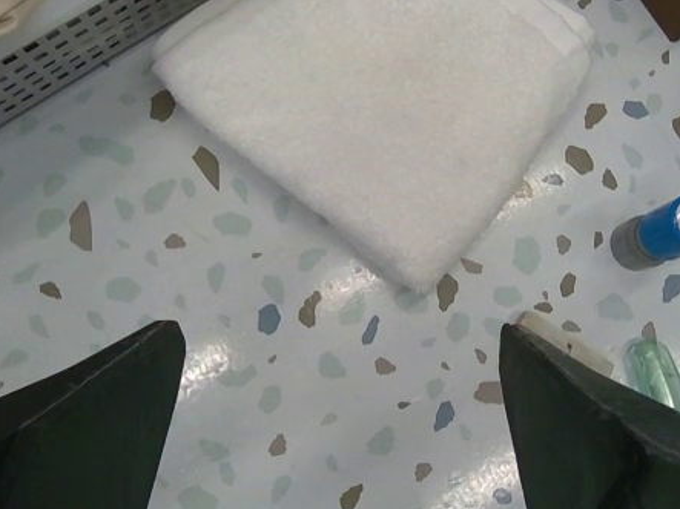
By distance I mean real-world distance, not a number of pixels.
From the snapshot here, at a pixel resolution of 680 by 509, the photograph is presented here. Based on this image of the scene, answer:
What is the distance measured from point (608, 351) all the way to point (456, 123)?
148 mm

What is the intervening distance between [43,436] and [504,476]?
0.876ft

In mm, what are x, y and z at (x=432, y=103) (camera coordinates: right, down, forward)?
(48, -79, 309)

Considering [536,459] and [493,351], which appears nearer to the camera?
[536,459]

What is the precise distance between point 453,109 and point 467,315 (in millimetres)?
109

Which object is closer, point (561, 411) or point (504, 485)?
point (561, 411)

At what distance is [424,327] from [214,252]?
119 millimetres

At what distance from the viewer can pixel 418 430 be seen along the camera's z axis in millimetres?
309

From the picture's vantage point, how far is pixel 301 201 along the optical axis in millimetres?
305

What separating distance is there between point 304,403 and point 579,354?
145 millimetres

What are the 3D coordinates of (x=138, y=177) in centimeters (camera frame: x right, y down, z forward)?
(-11.0, -4.3, 33.1)

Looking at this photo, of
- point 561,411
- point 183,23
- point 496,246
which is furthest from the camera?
point 496,246

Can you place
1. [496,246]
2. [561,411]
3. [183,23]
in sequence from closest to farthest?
[561,411] → [183,23] → [496,246]

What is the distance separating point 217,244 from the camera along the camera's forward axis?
0.325 meters

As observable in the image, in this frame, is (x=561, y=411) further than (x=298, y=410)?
No

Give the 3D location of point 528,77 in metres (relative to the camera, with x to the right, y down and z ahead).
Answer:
(0.100, -0.094, 0.308)

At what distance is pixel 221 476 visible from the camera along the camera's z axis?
0.995 feet

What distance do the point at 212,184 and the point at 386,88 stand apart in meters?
0.108

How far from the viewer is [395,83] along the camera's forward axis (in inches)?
12.23

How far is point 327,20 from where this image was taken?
31.2cm

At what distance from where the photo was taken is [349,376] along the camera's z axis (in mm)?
313

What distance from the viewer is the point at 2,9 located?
8.51 inches

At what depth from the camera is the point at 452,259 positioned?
302mm
